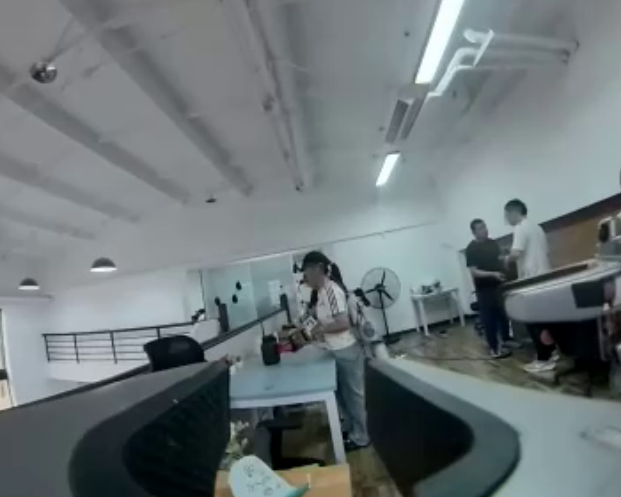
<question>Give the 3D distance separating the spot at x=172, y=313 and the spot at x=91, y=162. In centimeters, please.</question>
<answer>Roughly 341.1 cm</answer>
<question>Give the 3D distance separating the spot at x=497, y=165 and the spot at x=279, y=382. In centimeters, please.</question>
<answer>Roughly 404.1 cm</answer>
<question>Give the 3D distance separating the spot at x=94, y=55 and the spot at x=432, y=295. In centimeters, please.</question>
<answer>Roughly 610.1 cm</answer>
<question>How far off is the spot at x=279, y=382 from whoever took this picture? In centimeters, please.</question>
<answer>Roughly 153.8 cm</answer>
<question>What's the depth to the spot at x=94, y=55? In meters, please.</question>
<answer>Roughly 1.806 m</answer>
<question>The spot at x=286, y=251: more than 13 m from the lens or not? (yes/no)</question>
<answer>No</answer>
